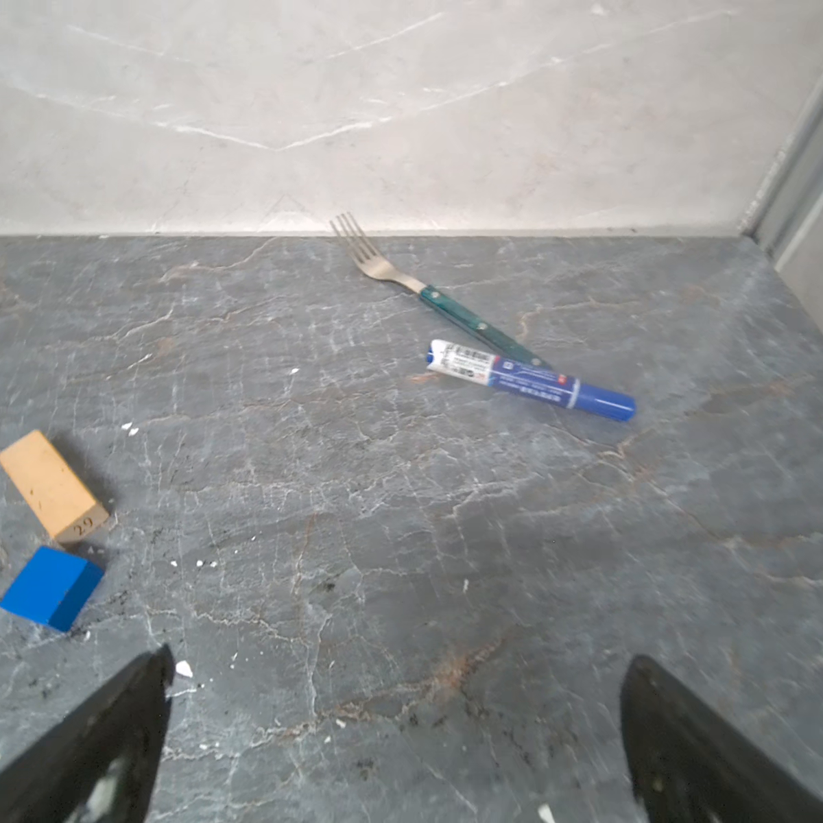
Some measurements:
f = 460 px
To line up with the blue marker at pixel (531,378), the gripper should sidestep right.
As viewed by the camera, the gripper fingers sit, relative to the fork at pixel (408,282), on the left.
